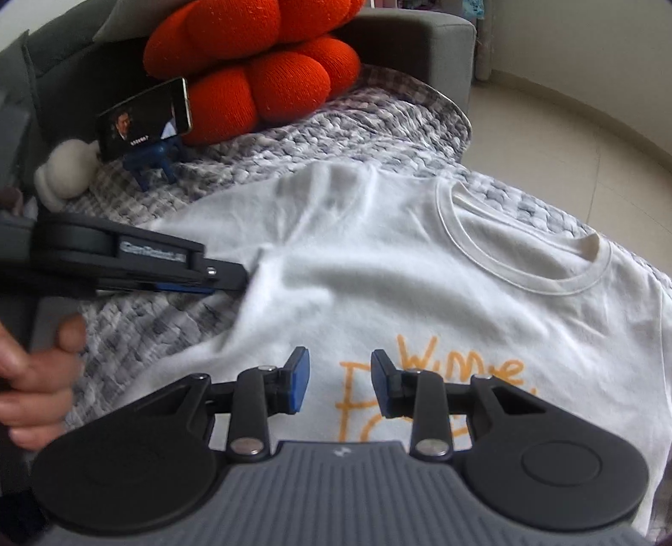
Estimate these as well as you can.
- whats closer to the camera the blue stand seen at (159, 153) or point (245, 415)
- point (245, 415)
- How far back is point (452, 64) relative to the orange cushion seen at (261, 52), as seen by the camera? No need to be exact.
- roughly 63 mm
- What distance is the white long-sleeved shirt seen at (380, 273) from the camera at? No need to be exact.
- roughly 210 mm
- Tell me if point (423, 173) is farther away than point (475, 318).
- yes
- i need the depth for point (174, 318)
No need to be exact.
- roughly 217 mm
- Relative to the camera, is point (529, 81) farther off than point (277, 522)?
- yes
